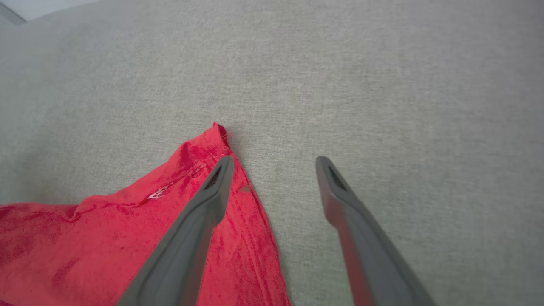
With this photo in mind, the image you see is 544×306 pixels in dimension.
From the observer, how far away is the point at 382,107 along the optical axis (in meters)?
0.17

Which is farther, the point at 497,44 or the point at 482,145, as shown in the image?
the point at 497,44

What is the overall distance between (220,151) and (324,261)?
0.11m

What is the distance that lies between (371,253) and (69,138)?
31.4 centimetres

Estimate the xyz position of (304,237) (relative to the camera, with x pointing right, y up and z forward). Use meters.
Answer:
(0.025, -0.062, 0.148)

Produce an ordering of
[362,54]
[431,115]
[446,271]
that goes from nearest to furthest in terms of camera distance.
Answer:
[446,271]
[431,115]
[362,54]

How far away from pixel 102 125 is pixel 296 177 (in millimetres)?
222

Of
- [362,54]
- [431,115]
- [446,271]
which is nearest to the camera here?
[446,271]

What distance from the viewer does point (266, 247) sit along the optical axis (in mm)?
147

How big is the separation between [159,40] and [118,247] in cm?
24.3

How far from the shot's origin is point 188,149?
17.3cm

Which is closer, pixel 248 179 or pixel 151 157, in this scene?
pixel 248 179

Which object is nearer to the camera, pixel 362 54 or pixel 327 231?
pixel 327 231

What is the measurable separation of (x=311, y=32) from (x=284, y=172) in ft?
0.50

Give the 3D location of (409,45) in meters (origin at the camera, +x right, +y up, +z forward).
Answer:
(0.129, 0.097, 0.187)

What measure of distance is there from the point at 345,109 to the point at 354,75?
0.119ft

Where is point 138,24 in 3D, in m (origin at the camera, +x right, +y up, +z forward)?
(-0.192, 0.183, 0.292)

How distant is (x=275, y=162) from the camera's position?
0.17 meters

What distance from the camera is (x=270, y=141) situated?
0.18 metres

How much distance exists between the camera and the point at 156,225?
165 millimetres

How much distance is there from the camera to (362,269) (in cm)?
6.0

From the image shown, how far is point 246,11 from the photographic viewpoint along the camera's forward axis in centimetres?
25.1

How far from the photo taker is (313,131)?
0.564 ft
